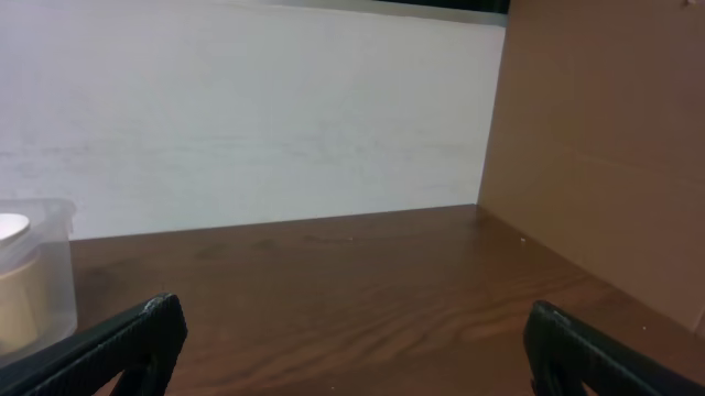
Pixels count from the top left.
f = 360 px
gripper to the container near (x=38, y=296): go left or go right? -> Left, no doubt.
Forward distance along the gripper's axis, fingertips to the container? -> The container is 0.171 meters ahead.
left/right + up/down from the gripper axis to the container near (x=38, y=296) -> The gripper should go 0.273 meters left and 0.137 meters down.
